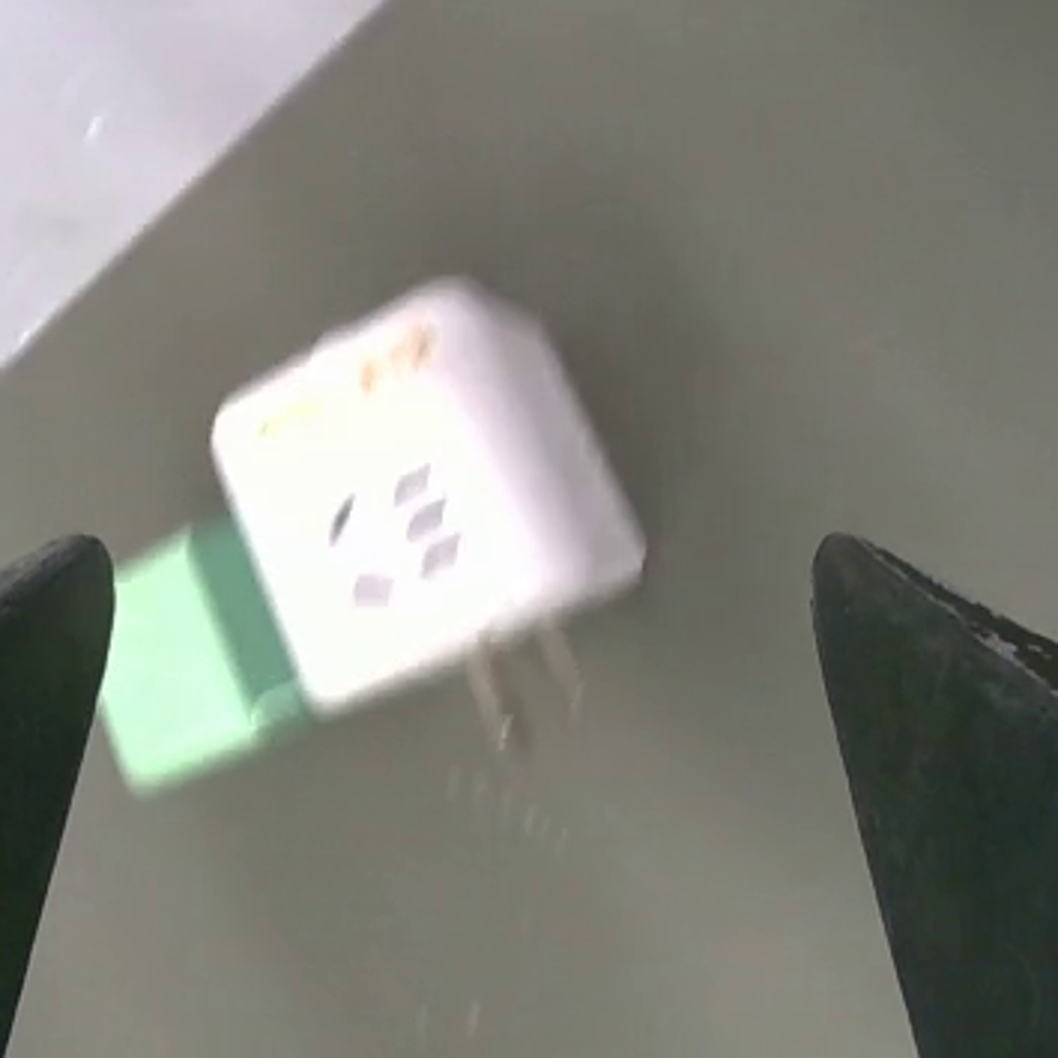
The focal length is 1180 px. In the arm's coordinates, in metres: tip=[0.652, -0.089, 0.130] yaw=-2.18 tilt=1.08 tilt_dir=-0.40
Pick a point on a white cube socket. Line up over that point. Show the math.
White cube socket: at (425, 497)
Spot straight below the gripper: (566, 568)
Error right in the image ~ -0.023 m
Error up in the image ~ 0.012 m
Image right, in the arm's axes = (cos(yaw), sin(yaw)) = (cos(-2.18), sin(-2.18)) = (-0.572, -0.820)
Image up, in the arm's axes = (-sin(yaw), cos(yaw)) = (0.820, -0.572)
Move = error right * image right + error up * image up = -0.023 * (-0.572, -0.820) + 0.012 * (0.820, -0.572) = (0.023, 0.012) m
New position = tip + move = (0.652, -0.089) + (0.023, 0.012) = (0.675, -0.077) m
Length of the move = sqrt(0.023**2 + 0.012**2) = 0.026 m
Already lined up (within 0.02 m)? 0.026 >= 0.02, so no
